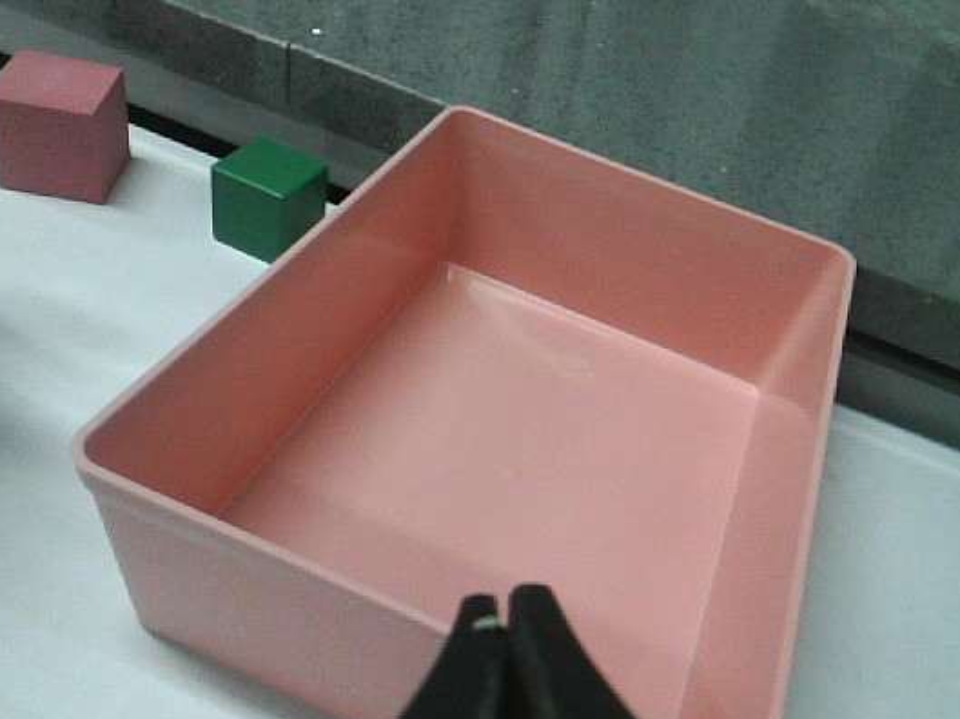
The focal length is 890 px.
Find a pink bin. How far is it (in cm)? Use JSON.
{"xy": [541, 364], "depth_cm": 52.0}
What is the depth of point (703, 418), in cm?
51.6
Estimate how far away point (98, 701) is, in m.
0.333
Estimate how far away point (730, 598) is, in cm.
38.7
